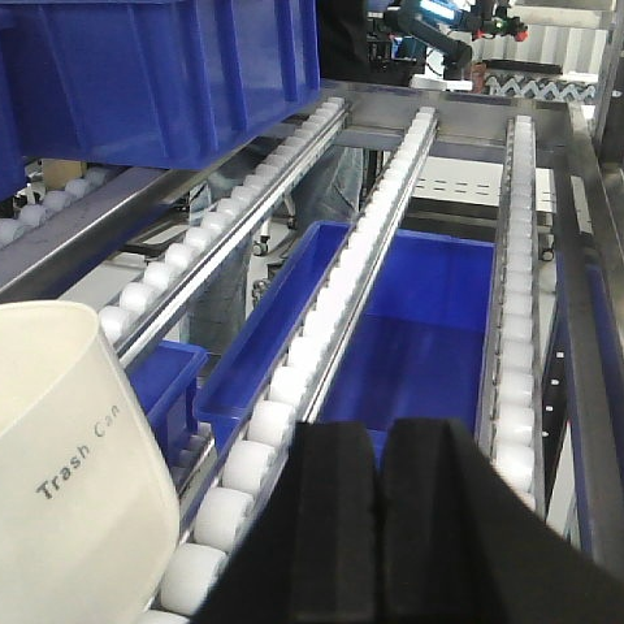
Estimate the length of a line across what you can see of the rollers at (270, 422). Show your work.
True span ≈ 2.7 cm
Endpoints: (265, 442), (276, 402)
Span in the image = sqrt((276 - 265)^2 + (442 - 402)^2) = 41 px
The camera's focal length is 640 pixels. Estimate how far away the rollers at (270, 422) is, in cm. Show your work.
Distance from the camera = focal length * true span / span in the image = 640 * 2.7 / 41 = 42.1 cm
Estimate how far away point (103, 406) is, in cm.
25.9
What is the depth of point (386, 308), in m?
1.099
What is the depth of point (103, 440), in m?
0.257
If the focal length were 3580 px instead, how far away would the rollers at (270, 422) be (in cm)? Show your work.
Distance from the camera = focal length * true span / span in the image = 3580 * 2.7 / 41 = 235.8 cm
